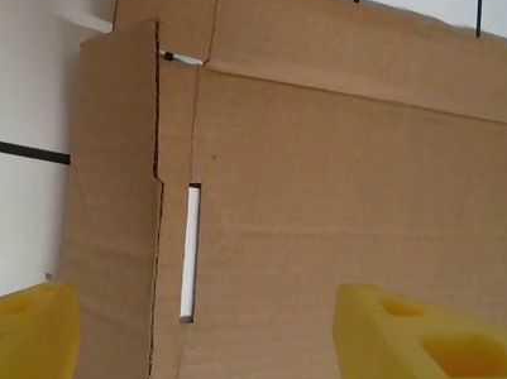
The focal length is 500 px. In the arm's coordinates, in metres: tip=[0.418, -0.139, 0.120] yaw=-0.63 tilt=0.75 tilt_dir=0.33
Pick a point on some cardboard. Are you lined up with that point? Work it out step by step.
Cardboard: pixel (382, 147)
Going straight down, the gripper lands at: (78, 254)
Offset right in the picture ≈ 0.163 m
Offset up in the picture ≈ 0.045 m
Picture right, in the arm's axes = (cos(yaw), sin(yaw)) = (cos(-0.63), sin(-0.63)) = (0.808, -0.589)
Picture up, in the arm's axes = (-sin(yaw), cos(yaw)) = (0.589, 0.808)
Move = offset right * picture right + offset up * picture up = 0.163 * (0.808, -0.589) + 0.045 * (0.589, 0.808) = (0.158, -0.060) m
New position = tip + move = (0.418, -0.139) + (0.158, -0.060) = (0.576, -0.199) m
Distance to move = sqrt(0.158^2 + (-0.060)^2) = 0.169 m
Lined up (within 0.02 m)? 0.169 >= 0.02, so no
